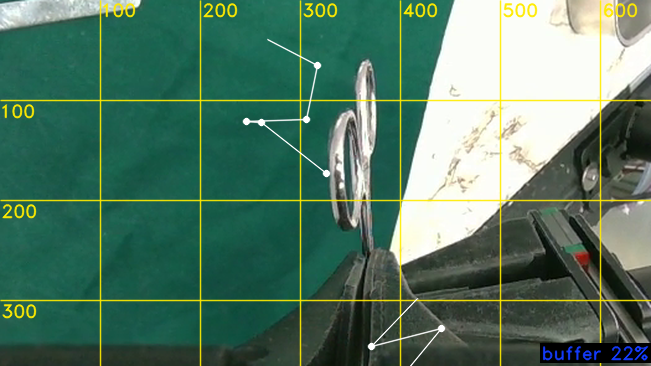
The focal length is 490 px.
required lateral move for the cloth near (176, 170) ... left
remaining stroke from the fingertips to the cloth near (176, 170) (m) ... 0.078
